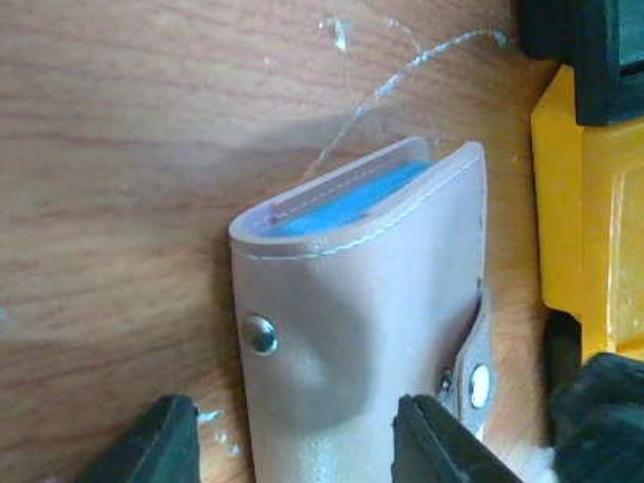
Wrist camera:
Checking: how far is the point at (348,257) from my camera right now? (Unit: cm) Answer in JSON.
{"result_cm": 9.3}
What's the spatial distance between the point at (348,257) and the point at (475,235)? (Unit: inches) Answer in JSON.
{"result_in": 2.3}
